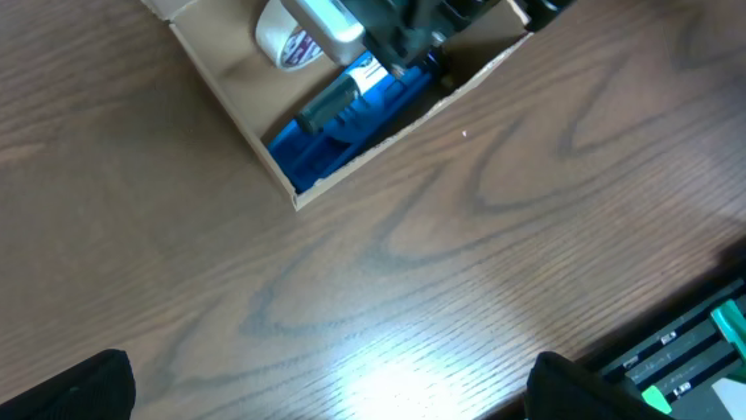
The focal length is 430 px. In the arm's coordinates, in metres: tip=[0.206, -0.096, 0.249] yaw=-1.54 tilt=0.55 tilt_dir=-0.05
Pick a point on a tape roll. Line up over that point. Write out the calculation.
Tape roll: pixel (295, 56)
Spot straight below the gripper: (309, 293)
Error right in the image ≈ -0.015 m
Error up in the image ≈ 0.191 m
Image right, in the arm's axes = (cos(yaw), sin(yaw)) = (cos(-1.54), sin(-1.54)) = (0.031, -1.000)
Image up, in the arm's axes = (-sin(yaw), cos(yaw)) = (1.000, 0.031)
Move = error right · image right + error up · image up = -0.015 · (0.031, -1.000) + 0.191 · (1.000, 0.031) = (0.191, 0.021) m
Goal = tip + move = (0.206, -0.096) + (0.191, 0.021) = (0.397, -0.075) m
Distance to move = √(0.191² + 0.021²) = 0.192 m
Lined up before the move (within 0.02 m)? 0.192 ≥ 0.02, so no
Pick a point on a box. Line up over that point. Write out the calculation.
Box: pixel (263, 94)
Spot straight below the gripper: (309, 293)
Error right in the image ≈ -0.042 m
Error up in the image ≈ 0.166 m
Image right, in the arm's axes = (cos(yaw), sin(yaw)) = (cos(-1.54), sin(-1.54)) = (0.031, -1.000)
Image up, in the arm's axes = (-sin(yaw), cos(yaw)) = (1.000, 0.031)
Move = error right · image right + error up · image up = -0.042 · (0.031, -1.000) + 0.166 · (1.000, 0.031) = (0.165, 0.047) m
Goal = tip + move = (0.206, -0.096) + (0.165, 0.047) = (0.371, -0.049) m
Distance to move = √(0.165² + 0.047²) = 0.172 m
Lined up before the move (within 0.02 m)? 0.172 ≥ 0.02, so no
